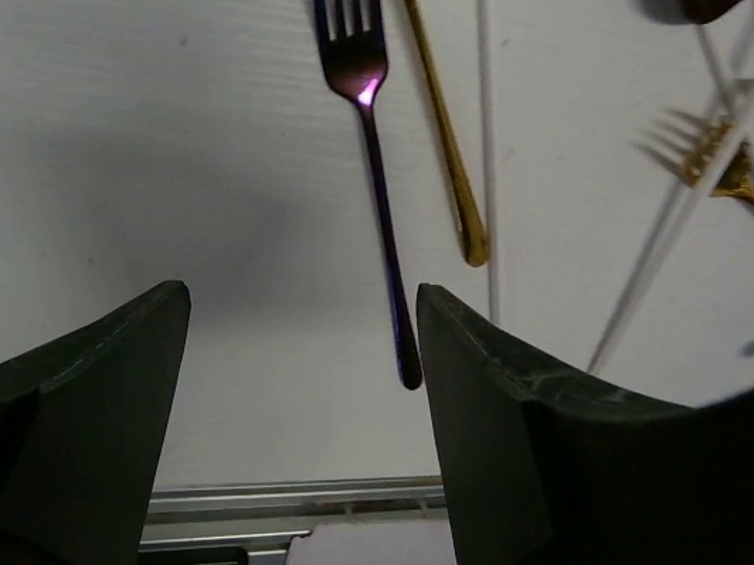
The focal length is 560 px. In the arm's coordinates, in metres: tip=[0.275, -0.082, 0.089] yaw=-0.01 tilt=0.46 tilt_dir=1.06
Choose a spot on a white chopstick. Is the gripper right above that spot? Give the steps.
White chopstick: pixel (703, 189)
Where the gripper would land: (261, 187)
Offset right in the image ≈ 0.206 m
Offset up in the image ≈ -0.019 m
Image right, in the arm's axes = (cos(yaw), sin(yaw)) = (cos(-0.01), sin(-0.01)) = (1.000, -0.010)
Image up, in the arm's axes = (-sin(yaw), cos(yaw)) = (0.010, 1.000)
Move = offset right × image right + offset up × image up = 0.206 × (1.000, -0.010) + (-0.019) × (0.010, 1.000) = (0.206, -0.021) m
Target = tip + move = (0.275, -0.082) + (0.206, -0.021) = (0.481, -0.103) m
Distance to move = √(0.206² + (-0.021)²) = 0.207 m
Lined up (within 0.02 m)? 0.207 ≥ 0.02, so no
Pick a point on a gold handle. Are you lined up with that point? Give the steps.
Gold handle: pixel (469, 227)
Where the gripper would land: (261, 187)
Offset right in the image ≈ 0.088 m
Offset up in the image ≈ -0.026 m
Image right, in the arm's axes = (cos(yaw), sin(yaw)) = (cos(-0.01), sin(-0.01)) = (1.000, -0.010)
Image up, in the arm's axes = (-sin(yaw), cos(yaw)) = (0.010, 1.000)
Move = offset right × image right + offset up × image up = 0.088 × (1.000, -0.010) + (-0.026) × (0.010, 1.000) = (0.088, -0.027) m
Target = tip + move = (0.275, -0.082) + (0.088, -0.027) = (0.363, -0.109) m
Distance to move = √(0.088² + (-0.027)²) = 0.092 m
Lined up (within 0.02 m)? 0.092 ≥ 0.02, so no
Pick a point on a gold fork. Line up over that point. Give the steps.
Gold fork: pixel (737, 184)
Where the gripper would land: (261, 187)
Offset right in the image ≈ 0.221 m
Offset up in the image ≈ -0.017 m
Image right, in the arm's axes = (cos(yaw), sin(yaw)) = (cos(-0.01), sin(-0.01)) = (1.000, -0.010)
Image up, in the arm's axes = (-sin(yaw), cos(yaw)) = (0.010, 1.000)
Move = offset right × image right + offset up × image up = 0.221 × (1.000, -0.010) + (-0.017) × (0.010, 1.000) = (0.221, -0.019) m
Target = tip + move = (0.275, -0.082) + (0.221, -0.019) = (0.496, -0.101) m
Distance to move = √(0.221² + (-0.019)²) = 0.222 m
Lined up before moving (within 0.02 m)? 0.222 ≥ 0.02, so no
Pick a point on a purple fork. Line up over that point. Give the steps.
Purple fork: pixel (353, 57)
Where the gripper would land: (261, 187)
Offset right in the image ≈ 0.034 m
Offset up in the image ≈ 0.048 m
Image right, in the arm's axes = (cos(yaw), sin(yaw)) = (cos(-0.01), sin(-0.01)) = (1.000, -0.010)
Image up, in the arm's axes = (-sin(yaw), cos(yaw)) = (0.010, 1.000)
Move = offset right × image right + offset up × image up = 0.034 × (1.000, -0.010) + 0.048 × (0.010, 1.000) = (0.034, 0.048) m
Target = tip + move = (0.275, -0.082) + (0.034, 0.048) = (0.309, -0.034) m
Distance to move = √(0.034² + 0.048²) = 0.059 m
Lined up before moving (within 0.02 m)? 0.059 ≥ 0.02, so no
